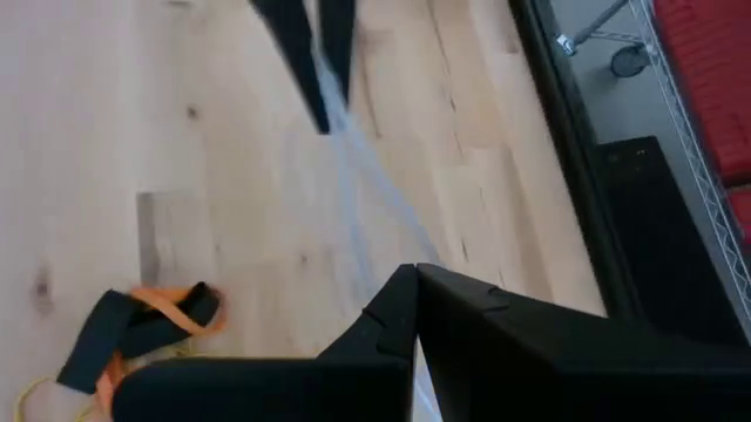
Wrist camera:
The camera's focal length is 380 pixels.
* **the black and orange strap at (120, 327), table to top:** 3cm.
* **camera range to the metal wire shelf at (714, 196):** 95cm.
